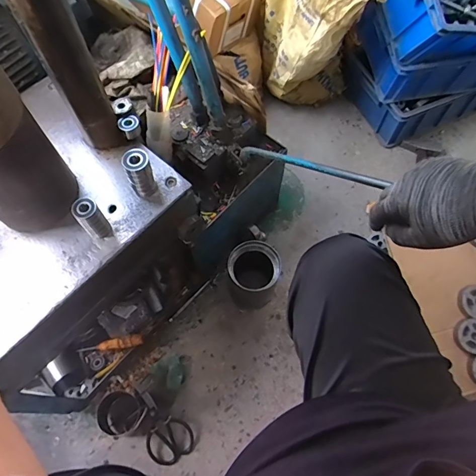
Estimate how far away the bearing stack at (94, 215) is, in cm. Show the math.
Endpoints: (78, 198), (106, 238)
True span ≈ 7.2 cm
Span in pixels = √((106 - 78)² + (238 - 198)²) = 49 px
Focal length ≈ 380 px
Depth = focal length × true span / span in pixels = 380 × 7.2 / 49 = 55.8 cm
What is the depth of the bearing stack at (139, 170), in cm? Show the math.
Endpoints: (129, 149), (150, 196)
True span ≈ 8.1 cm
Span in pixels = √((150 - 129)² + (196 - 149)²) = 51 px
Depth = focal length × true span / span in pixels = 380 × 8.1 / 51 = 60.4 cm
